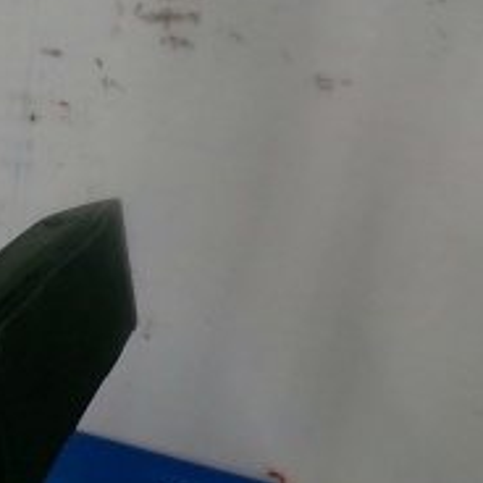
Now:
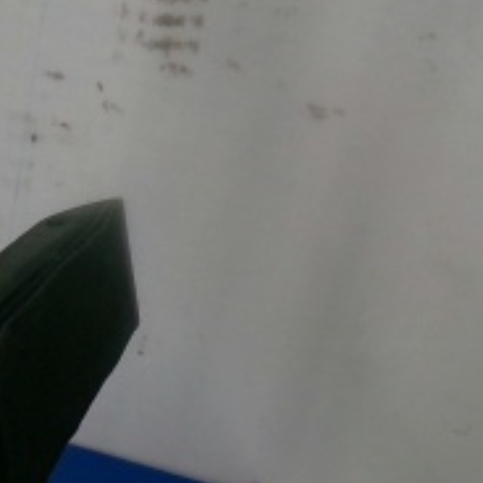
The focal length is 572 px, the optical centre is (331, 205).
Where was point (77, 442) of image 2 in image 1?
[82, 430]
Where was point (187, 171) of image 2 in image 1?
[191, 149]
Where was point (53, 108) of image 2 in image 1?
[52, 87]
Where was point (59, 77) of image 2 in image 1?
[56, 54]
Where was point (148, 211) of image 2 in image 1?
[151, 190]
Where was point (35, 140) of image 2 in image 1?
[34, 120]
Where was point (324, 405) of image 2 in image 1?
[336, 388]
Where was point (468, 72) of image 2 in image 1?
[480, 37]
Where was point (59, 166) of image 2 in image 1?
[59, 146]
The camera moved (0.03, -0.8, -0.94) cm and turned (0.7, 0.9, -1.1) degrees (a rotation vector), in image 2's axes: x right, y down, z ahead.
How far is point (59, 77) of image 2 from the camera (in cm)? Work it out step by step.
Same point in image 1: (56, 54)
Lens distortion: small
Corrected for the turn = (56, 54) rotated by (-0.7, -0.9, 1.1) degrees = (49, 55)
Shift in y = 55 - 77 = -22 px
Pixels from centre = 55 - 205 = -150 px
Depth = (focal length * move down - pixels from centre * move ahead) / shift = (572 * (-0.8) - (-150) * (-0.94)) / (-22) = (-457.6 - 141) / (-22) = -598.6 / (-22) = 27.2 cm
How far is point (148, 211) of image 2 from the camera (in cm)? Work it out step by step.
Same point in image 1: (151, 190)
Lens distortion: small
Corrected for the turn = (151, 190) rotated by (-0.7, -0.9, 1.1) degrees = (141, 193)
Shift in y = 193 - 211 = -18 px
Pixels from centre = 193 - 205 = -12 px
Depth = (focal length * move down - pixels from centre * move ahead) / shift = (572 * (-0.8) - (-12) * (-0.94)) / (-18) = (-457.6 - 11.28) / (-18) = -468.88 / (-18) = 26.0 cm
